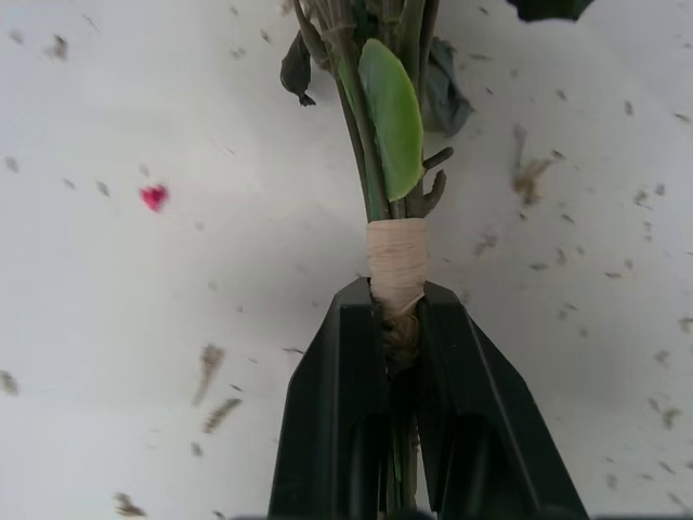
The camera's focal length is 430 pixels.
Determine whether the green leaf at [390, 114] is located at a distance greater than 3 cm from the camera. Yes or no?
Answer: yes
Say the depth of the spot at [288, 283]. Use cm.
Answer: 11.8
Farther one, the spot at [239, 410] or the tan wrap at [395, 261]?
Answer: spot at [239, 410]
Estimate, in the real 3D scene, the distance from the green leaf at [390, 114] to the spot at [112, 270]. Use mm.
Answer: 88
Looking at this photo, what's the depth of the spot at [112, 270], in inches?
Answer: 4.6
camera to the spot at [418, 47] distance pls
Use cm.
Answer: 8.7
